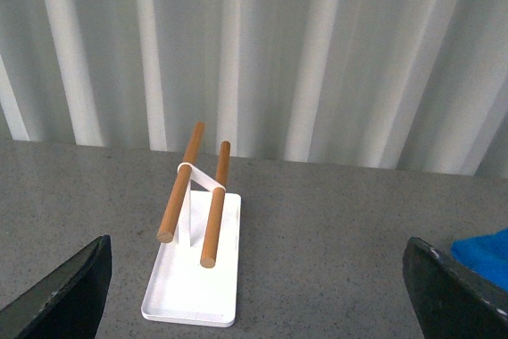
the white tray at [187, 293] offset from the jaw tips along pointing direction ... 21.9 centimetres.
left or right from the jaws to the white tray ... Left.
the white tray up/down from approach axis (gripper frame) ... 26.3 centimetres down.
